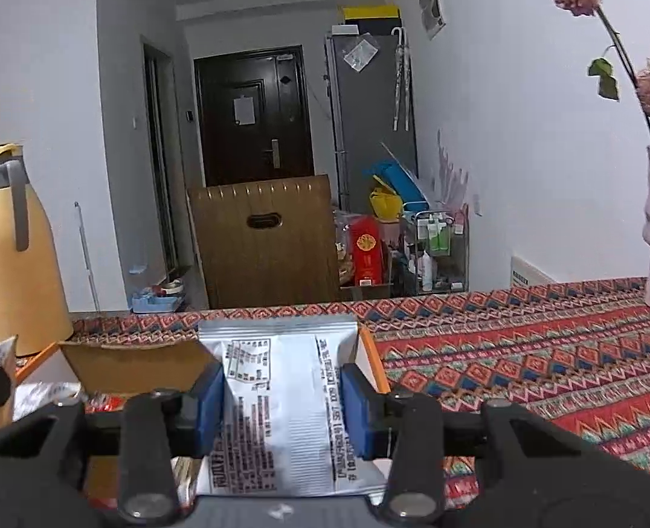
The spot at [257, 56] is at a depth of 4.48 meters.
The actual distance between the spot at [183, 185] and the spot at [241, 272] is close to 3.22 meters.
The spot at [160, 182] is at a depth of 3.57 meters.
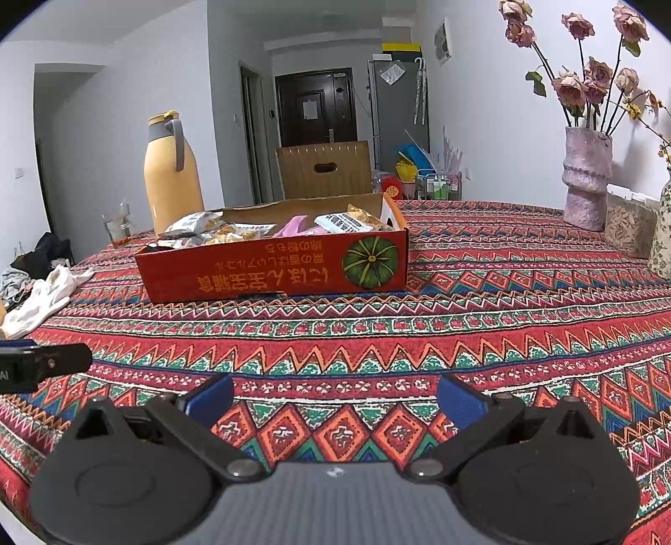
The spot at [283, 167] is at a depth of 1.19 meters.
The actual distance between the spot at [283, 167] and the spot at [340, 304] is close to 1.05 meters.
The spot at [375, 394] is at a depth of 0.21 meters.
